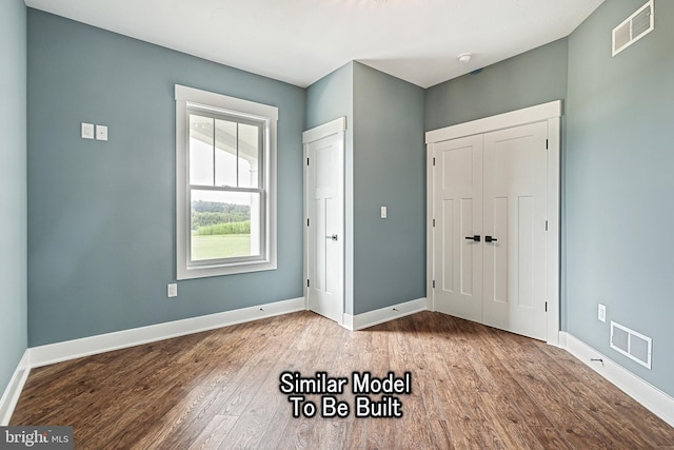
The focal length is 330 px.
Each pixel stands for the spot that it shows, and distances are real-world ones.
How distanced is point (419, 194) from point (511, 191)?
1026mm

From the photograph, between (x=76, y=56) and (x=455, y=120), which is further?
(x=455, y=120)

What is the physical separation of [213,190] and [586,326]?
353cm

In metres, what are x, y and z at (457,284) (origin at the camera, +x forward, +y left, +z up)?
(3.76, -1.36, -0.66)

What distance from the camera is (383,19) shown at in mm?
2672

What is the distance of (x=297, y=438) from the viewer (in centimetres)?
171

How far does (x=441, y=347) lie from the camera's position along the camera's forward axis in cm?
292

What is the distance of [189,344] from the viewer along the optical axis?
297 cm

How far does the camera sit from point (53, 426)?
1.80 m

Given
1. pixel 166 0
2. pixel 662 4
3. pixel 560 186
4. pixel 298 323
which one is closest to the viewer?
pixel 662 4

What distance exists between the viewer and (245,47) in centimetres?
311

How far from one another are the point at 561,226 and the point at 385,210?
1617 mm

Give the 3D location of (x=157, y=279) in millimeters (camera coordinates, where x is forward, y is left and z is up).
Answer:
(3080, 1655, -505)

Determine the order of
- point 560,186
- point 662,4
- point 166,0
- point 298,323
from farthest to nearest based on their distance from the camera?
point 298,323
point 560,186
point 166,0
point 662,4

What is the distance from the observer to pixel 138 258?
297 cm

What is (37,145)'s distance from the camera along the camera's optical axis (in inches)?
99.4

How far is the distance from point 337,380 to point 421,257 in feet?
6.95

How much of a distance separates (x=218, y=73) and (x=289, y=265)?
86.4 inches

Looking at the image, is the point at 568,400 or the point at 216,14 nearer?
the point at 568,400

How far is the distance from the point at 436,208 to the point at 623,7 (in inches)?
88.3

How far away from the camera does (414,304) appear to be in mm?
3943

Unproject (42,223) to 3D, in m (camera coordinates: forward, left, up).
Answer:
(2.55, 2.25, 0.01)
